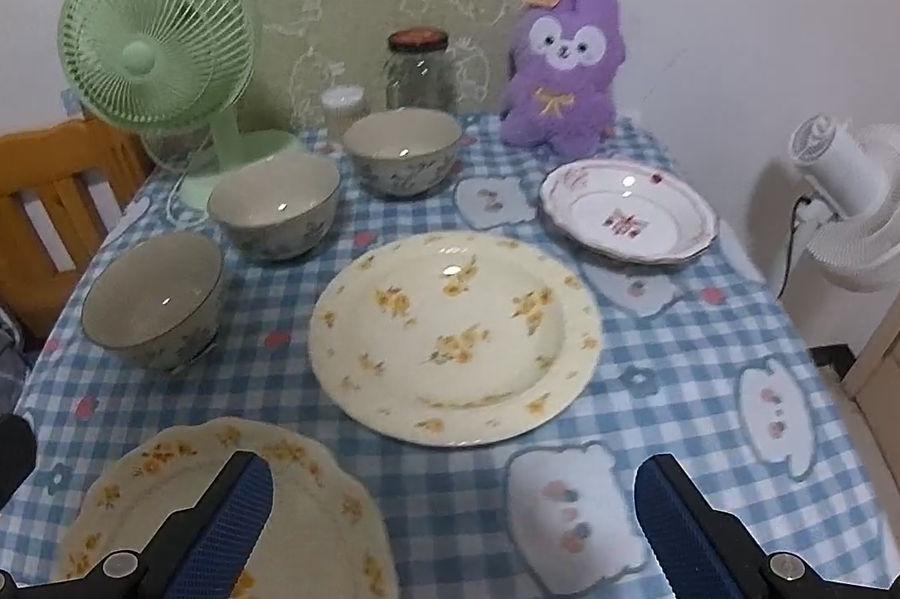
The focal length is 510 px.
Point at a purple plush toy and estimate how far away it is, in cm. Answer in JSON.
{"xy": [569, 53], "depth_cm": 51.8}
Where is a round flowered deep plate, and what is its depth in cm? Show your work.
Location: (454, 337)
Edge pixels: (309, 339), (600, 339)
Apparent span = 600 − 309 = 291 px
Physical span ≈ 20.1 cm
Distance = focal length × physical span ÷ apparent span = 510 × 20.1 ÷ 291 = 35.2 cm
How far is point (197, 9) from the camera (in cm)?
33.5
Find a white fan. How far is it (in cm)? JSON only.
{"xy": [873, 221], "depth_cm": 54.6}
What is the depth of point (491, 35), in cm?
58.4
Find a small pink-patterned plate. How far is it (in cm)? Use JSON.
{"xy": [624, 210], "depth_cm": 49.9}
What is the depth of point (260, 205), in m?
0.46
